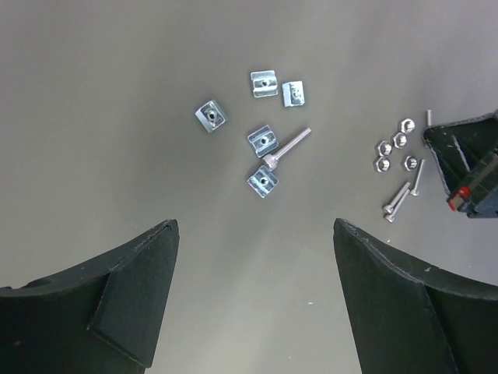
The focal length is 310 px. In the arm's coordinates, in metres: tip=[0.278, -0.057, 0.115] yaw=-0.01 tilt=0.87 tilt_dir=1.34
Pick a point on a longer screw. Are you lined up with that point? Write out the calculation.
Longer screw: at (270, 160)
Spot straight below the gripper: (225, 207)
Offset right in the image: about 0.035 m
Offset up in the image: about 0.037 m
Image right, in the arm's axes = (cos(yaw), sin(yaw)) = (cos(-0.01), sin(-0.01)) = (1.000, -0.010)
Image up, in the arm's axes = (-sin(yaw), cos(yaw)) = (0.010, 1.000)
Move = offset right * image right + offset up * image up = 0.035 * (1.000, -0.010) + 0.037 * (0.010, 1.000) = (0.035, 0.037) m
Target = tip + move = (0.278, -0.057) + (0.035, 0.037) = (0.313, -0.020) m
Distance to move = sqrt(0.035^2 + 0.037^2) = 0.051 m
Lined up (within 0.02 m)? 0.051 >= 0.02, so no
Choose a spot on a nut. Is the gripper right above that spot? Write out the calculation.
Nut: at (383, 164)
Spot straight below the gripper: (225, 207)
Offset right in the image: about 0.143 m
Offset up in the image: about 0.035 m
Image right, in the arm's axes = (cos(yaw), sin(yaw)) = (cos(-0.01), sin(-0.01)) = (1.000, -0.010)
Image up, in the arm's axes = (-sin(yaw), cos(yaw)) = (0.010, 1.000)
Move = offset right * image right + offset up * image up = 0.143 * (1.000, -0.010) + 0.035 * (0.010, 1.000) = (0.143, 0.034) m
Target = tip + move = (0.278, -0.057) + (0.143, 0.034) = (0.421, -0.023) m
Distance to move = sqrt(0.143^2 + 0.034^2) = 0.147 m
Lined up (within 0.02 m)? 0.147 >= 0.02, so no
